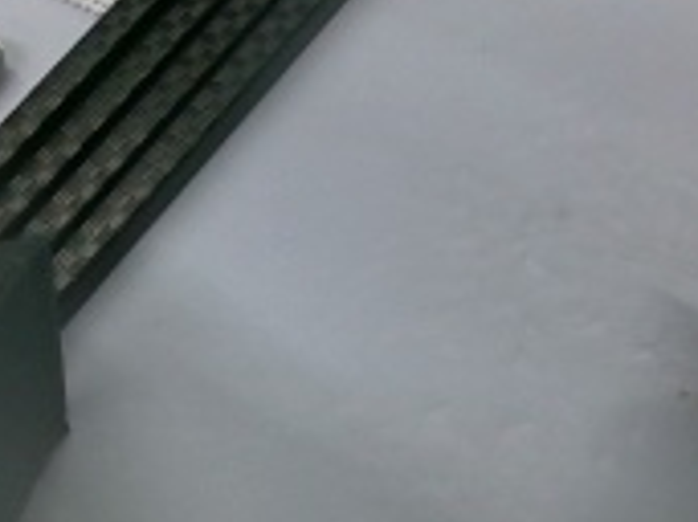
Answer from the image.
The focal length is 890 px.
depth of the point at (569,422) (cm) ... 10.3
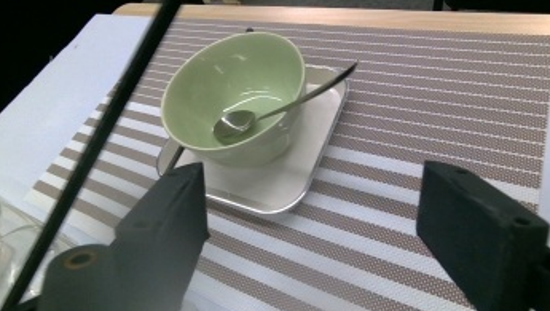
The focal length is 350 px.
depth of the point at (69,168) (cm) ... 38.2
